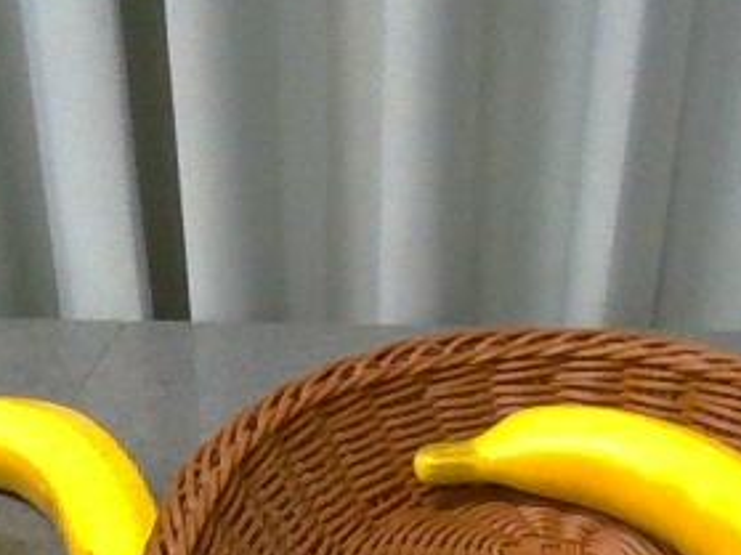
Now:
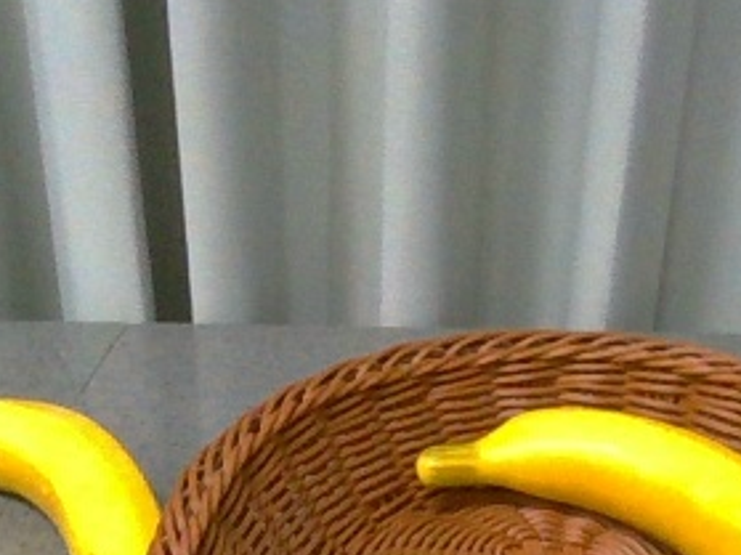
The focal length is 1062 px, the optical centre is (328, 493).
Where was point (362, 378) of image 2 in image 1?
[359, 375]
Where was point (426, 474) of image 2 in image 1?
[423, 471]
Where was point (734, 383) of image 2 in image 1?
[732, 380]
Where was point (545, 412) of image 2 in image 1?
[543, 410]
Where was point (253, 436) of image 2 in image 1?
[250, 434]
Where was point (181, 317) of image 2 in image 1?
[179, 315]
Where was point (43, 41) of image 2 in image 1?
[40, 38]
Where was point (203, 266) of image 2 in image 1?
[201, 264]
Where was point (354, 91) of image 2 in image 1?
[352, 89]
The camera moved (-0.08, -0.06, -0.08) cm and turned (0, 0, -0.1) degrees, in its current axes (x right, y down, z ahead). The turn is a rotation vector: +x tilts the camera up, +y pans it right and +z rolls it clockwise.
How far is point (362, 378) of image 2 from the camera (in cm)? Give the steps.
Same point in image 1: (359, 375)
Lens distortion: small
With the camera's turn undone = (359, 375) rotated by (0, 0, 0.1) degrees = (359, 375)
Parallax in x = 359 − 362 = -3 px, too small to triangulate
Depth by eye ≈ 40.8 cm
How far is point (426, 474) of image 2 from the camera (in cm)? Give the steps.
Same point in image 1: (423, 471)
Lens distortion: small
With the camera's turn undone = (423, 471) rotated by (0, 0, 0.1) degrees = (423, 471)
Parallax in x = 423 − 426 = -3 px, too small to triangulate
Depth by eye ≈ 40.8 cm
